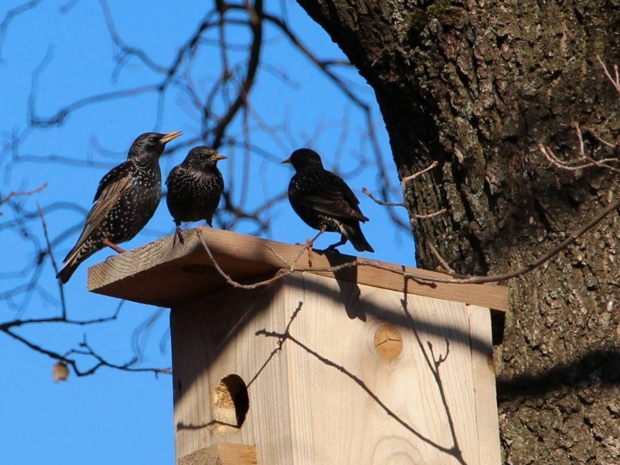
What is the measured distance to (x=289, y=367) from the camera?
217 inches

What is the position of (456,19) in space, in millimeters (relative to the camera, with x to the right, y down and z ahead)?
(457, -666, 6281)

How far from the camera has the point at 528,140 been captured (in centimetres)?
608

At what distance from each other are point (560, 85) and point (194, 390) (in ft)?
4.87

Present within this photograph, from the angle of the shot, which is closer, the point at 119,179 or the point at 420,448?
the point at 420,448

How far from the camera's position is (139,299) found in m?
6.34

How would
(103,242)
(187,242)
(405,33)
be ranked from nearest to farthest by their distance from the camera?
(187,242) → (405,33) → (103,242)

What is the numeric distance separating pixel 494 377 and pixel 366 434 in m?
0.62

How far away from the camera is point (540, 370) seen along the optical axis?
5.80m

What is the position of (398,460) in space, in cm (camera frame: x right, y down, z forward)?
(25, 65, 570)

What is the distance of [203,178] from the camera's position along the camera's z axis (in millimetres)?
8837

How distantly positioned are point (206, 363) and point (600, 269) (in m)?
1.31

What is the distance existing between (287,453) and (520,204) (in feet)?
3.92

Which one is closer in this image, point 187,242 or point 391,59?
point 187,242

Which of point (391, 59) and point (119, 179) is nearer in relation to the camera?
point (391, 59)

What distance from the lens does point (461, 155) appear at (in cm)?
635

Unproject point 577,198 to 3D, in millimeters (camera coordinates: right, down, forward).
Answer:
(778, -99, 5854)

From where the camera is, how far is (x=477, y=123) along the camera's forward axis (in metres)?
6.26

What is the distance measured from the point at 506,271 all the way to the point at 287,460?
3.73 ft

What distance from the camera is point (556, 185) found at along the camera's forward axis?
5.93 metres

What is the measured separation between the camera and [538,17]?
616 centimetres

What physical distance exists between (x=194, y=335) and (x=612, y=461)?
1551 mm

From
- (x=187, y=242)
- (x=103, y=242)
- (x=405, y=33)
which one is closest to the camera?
(x=187, y=242)
